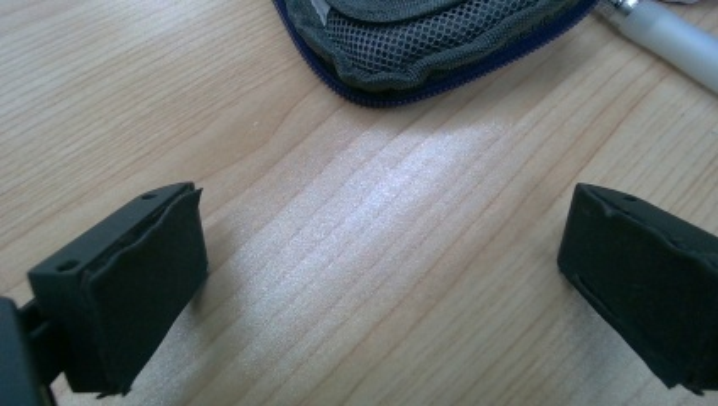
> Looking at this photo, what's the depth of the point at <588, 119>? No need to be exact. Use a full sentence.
The point at <588, 119> lies at roughly 12 cm from the camera.
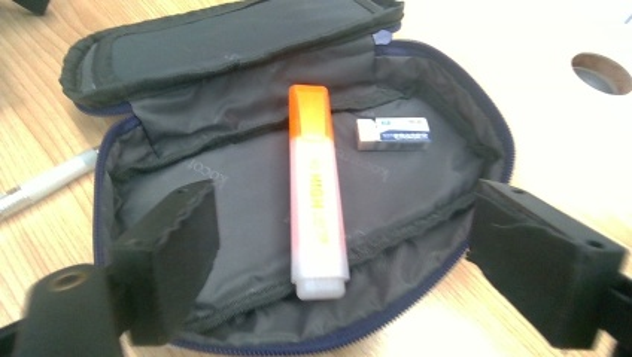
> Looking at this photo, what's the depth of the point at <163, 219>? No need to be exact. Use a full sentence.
The point at <163, 219> lies at roughly 8 cm from the camera.
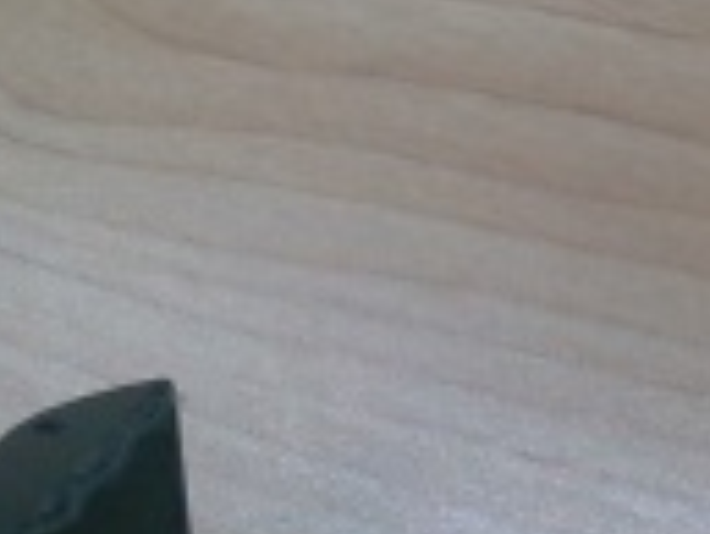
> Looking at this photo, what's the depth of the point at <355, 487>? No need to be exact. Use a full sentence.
The point at <355, 487> lies at roughly 11 cm from the camera.
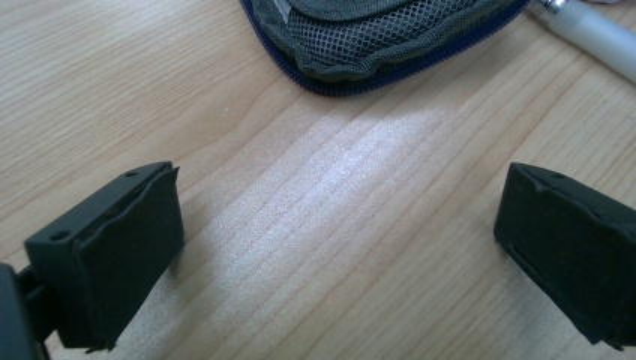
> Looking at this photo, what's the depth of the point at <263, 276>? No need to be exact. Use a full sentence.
The point at <263, 276> lies at roughly 9 cm from the camera.
